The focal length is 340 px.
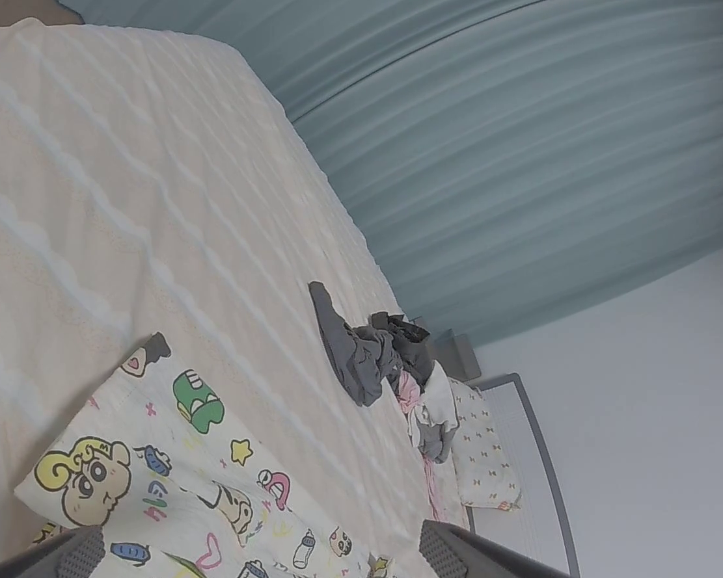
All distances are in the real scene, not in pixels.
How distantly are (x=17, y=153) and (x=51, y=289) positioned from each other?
0.108m

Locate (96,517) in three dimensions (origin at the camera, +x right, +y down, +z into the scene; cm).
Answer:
(-10.9, 9.6, 9.1)

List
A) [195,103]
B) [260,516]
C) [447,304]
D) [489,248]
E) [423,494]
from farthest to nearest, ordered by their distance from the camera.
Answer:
[447,304] → [489,248] → [423,494] → [195,103] → [260,516]

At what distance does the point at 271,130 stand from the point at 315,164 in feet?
1.213

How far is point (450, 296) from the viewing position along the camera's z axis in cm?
197.6

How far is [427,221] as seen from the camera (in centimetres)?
168.0

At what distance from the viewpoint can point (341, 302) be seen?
67.7 centimetres

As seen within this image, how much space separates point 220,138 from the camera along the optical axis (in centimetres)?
48.3

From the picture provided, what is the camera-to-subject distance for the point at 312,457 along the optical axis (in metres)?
0.332

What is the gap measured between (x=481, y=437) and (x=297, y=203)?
1.407 metres

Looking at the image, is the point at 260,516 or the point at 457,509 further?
the point at 457,509

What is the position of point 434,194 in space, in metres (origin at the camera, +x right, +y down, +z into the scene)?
(0.339, -0.433, 1.601)

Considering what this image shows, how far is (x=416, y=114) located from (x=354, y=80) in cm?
27.9

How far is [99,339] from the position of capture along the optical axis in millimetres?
158

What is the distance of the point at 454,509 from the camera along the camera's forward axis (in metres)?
1.064

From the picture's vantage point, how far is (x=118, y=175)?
0.234m

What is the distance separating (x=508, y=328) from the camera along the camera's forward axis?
2157mm

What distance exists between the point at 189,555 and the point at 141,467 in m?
0.054

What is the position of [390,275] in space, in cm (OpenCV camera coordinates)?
(15.5, -7.0, 185.2)

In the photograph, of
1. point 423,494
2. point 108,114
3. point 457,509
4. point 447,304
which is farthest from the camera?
point 447,304

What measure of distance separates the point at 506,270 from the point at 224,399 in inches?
74.27

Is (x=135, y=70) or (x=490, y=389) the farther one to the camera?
(x=490, y=389)

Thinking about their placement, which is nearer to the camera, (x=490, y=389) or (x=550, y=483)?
(x=550, y=483)
